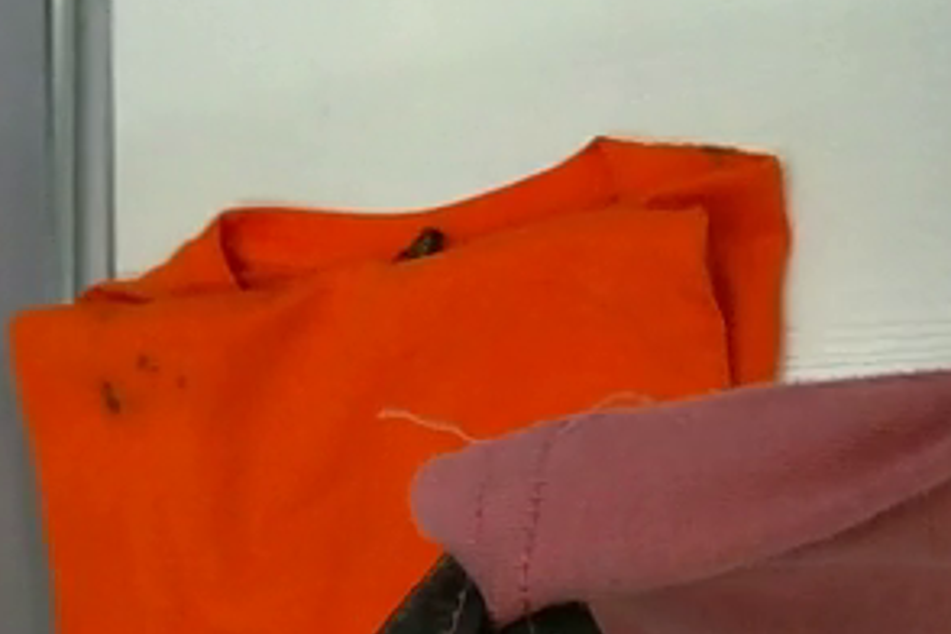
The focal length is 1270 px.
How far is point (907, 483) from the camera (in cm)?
16.9
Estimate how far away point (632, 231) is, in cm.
38.8
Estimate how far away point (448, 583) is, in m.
0.130
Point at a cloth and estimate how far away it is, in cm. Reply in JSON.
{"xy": [237, 405], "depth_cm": 43.3}
